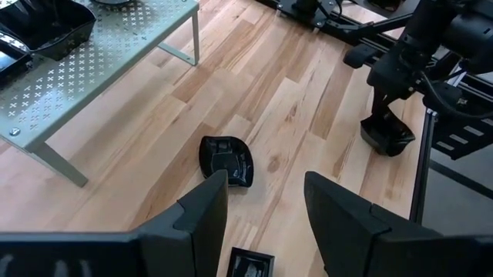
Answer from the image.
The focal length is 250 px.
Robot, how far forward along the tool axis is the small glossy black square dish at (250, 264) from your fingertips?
~0.176 m.

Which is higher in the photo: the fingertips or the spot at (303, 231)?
The fingertips.

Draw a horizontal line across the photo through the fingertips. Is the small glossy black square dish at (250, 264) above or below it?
Below.

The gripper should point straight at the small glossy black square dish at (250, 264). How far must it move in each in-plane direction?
Left 0.007 m and down 0.231 m.

